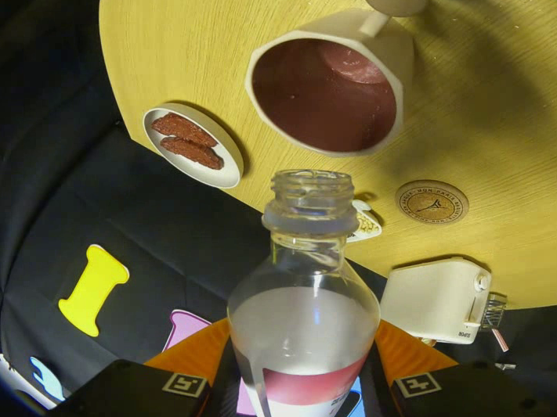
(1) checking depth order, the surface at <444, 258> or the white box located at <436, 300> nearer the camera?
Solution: the white box located at <436, 300>
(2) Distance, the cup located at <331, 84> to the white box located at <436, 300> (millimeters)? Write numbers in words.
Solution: three hundred seventy-seven millimetres
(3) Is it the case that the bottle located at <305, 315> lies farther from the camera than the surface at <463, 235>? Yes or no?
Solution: no
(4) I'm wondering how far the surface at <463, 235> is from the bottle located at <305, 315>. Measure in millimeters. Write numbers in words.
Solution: three hundred sixty-nine millimetres
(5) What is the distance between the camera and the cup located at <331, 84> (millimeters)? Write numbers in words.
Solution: one hundred seventy-three millimetres
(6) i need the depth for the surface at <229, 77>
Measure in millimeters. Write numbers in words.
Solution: two hundred seventy-five millimetres
